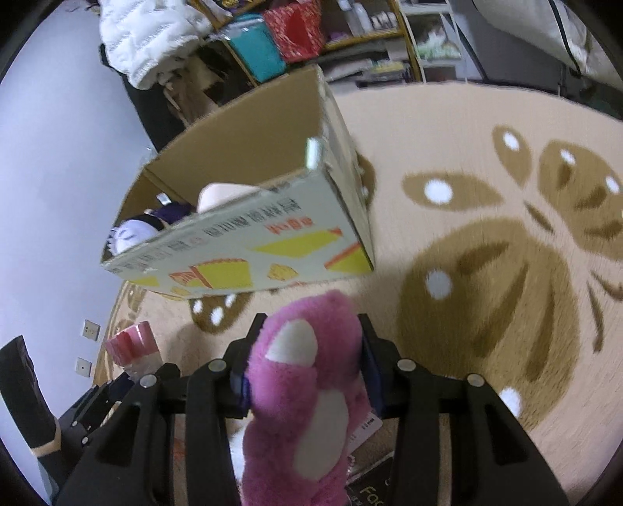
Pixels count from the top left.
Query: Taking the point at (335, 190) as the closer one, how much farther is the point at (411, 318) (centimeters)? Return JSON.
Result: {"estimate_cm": 4.9}
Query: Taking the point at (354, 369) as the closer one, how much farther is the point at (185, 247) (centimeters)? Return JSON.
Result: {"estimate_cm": 4.8}
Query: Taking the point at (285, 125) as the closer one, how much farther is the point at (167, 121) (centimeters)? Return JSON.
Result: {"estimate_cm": 56.6}
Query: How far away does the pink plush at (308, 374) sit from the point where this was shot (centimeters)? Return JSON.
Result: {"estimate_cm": 7.2}
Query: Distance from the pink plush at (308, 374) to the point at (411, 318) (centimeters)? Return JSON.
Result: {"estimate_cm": 10.4}
